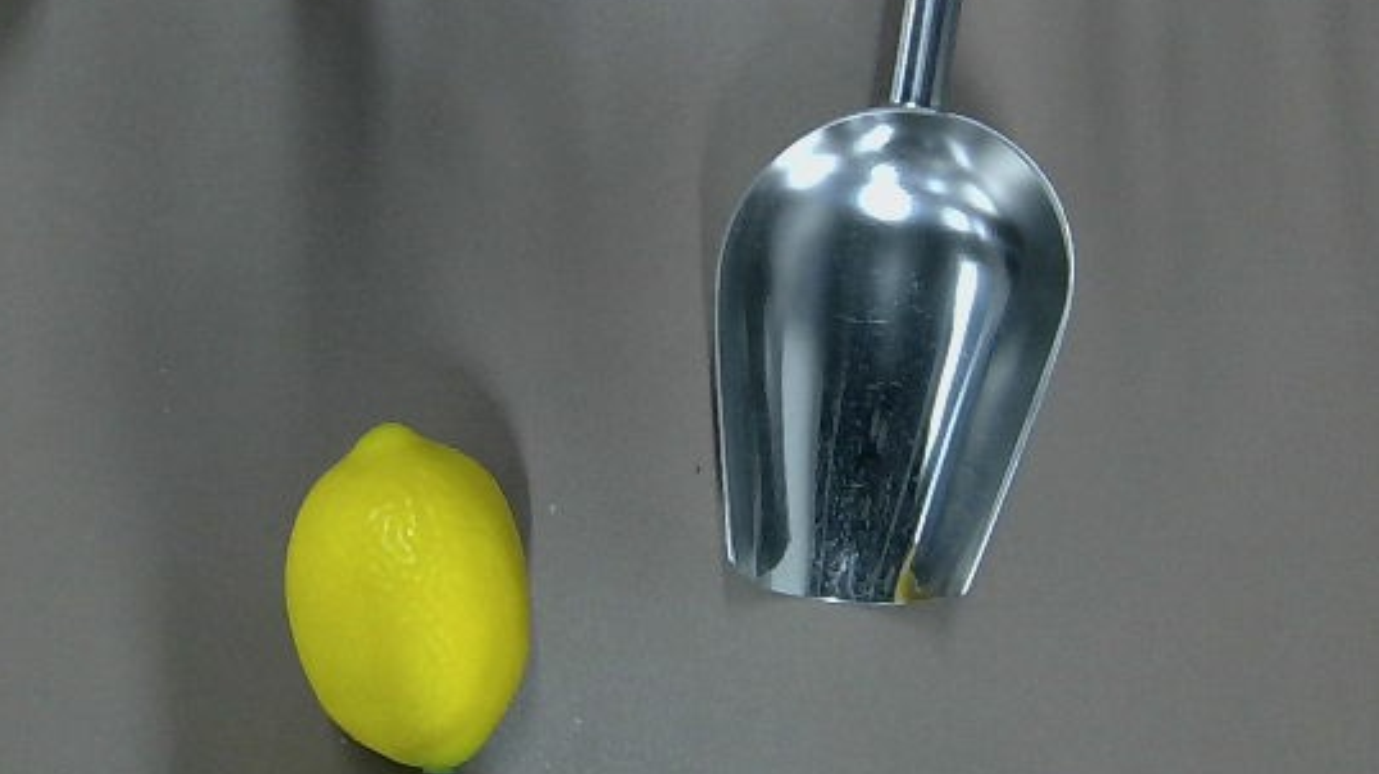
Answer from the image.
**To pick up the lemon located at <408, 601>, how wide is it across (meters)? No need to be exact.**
0.07m.

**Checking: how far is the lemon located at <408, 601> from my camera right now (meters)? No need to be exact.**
0.30m.

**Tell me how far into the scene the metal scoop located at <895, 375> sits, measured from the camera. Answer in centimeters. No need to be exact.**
33cm.

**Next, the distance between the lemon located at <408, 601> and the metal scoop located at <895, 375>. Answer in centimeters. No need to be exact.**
15cm.

